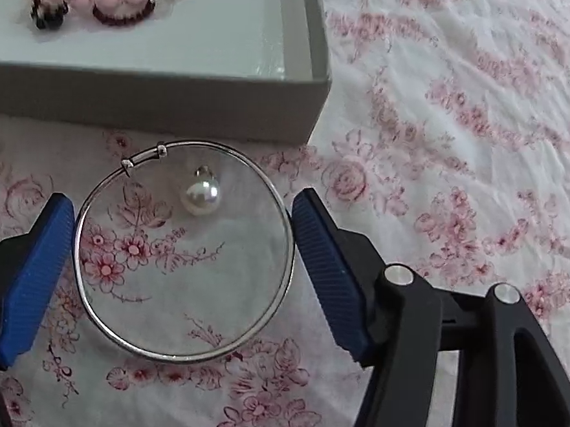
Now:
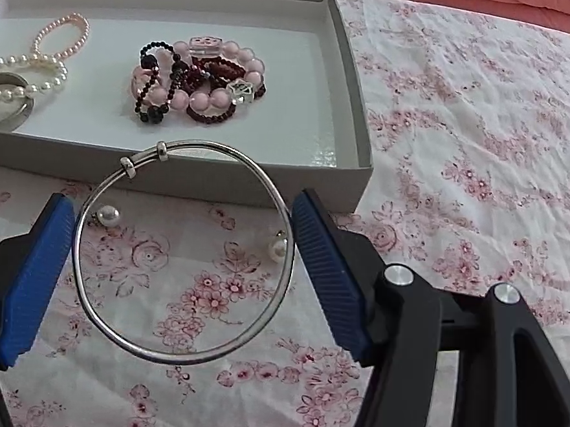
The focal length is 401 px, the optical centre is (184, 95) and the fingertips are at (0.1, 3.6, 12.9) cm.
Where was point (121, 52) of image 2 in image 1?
out of view
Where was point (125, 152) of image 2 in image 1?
[10, 66]
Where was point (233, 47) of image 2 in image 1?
out of view
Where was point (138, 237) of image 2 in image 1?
[15, 176]
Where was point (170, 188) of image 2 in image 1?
[61, 111]
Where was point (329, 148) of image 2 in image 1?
[276, 56]
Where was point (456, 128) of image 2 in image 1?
[442, 41]
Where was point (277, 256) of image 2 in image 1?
[194, 207]
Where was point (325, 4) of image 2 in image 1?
out of view
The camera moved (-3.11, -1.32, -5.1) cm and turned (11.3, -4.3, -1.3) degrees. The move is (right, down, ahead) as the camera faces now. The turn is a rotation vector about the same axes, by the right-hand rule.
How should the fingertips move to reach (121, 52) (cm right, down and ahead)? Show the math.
Match in image 1: out of view, so can't triangulate
Estimated depth ≈ 30.9 cm
Right of the camera = (x - centre x) · depth / focal length = (121 - 184) · 30.9 / 401 = -4.9 cm
Down from the camera = (y - centre y) · depth / focal length = (52 - 95) · 30.9 / 401 = -3.3 cm
From the fingertips = (right, down, depth) - fingertips = (-4.9, -3.3, 30.9) - (0.1, 3.6, 12.9) = (-5.0, -6.9, 18.0) cm
Would closing now pinch that exact spot? no
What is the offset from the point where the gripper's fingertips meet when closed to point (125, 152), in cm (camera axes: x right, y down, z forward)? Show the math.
Match in image 1: (10, 66)
Lens distortion: too large to triangulate
Estimated depth ≈ 18.1 cm
Right of the camera = (x - centre x) · depth / focal length = (125 - 184) · 18.1 / 401 = -2.7 cm
Down from the camera = (y - centre y) · depth / focal length = (152 - 95) · 18.1 / 401 = 2.6 cm
From the fingertips = (right, down, depth) - fingertips = (-2.7, 2.6, 18.1) - (0.1, 3.6, 12.9) = (-2.8, -1.0, 5.2) cm
Would closing now pinch that exact spot? no
